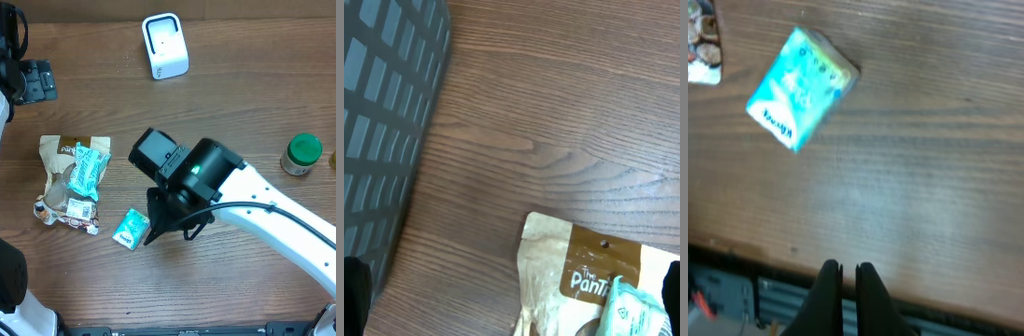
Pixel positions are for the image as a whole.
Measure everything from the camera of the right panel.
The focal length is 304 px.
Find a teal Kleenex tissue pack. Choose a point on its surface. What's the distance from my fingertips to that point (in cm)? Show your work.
Where the fingertips would meet: pixel (857, 278), depth ≈ 9.5 cm
Teal Kleenex tissue pack: pixel (803, 89), depth ≈ 20.7 cm
Ahead = object depth - fingertip depth = 20.7 - 9.5 = 11.2 cm
Right of the fingertips ≈ -3.7 cm
Down from the fingertips ≈ -8.8 cm
Total distance = √(ahead² + right² + down²) = √(11.2² + (-3.7)² + (-8.8)²) = 14.7 cm
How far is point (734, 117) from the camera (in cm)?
26.1
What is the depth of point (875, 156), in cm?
24.7
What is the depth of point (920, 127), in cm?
23.0
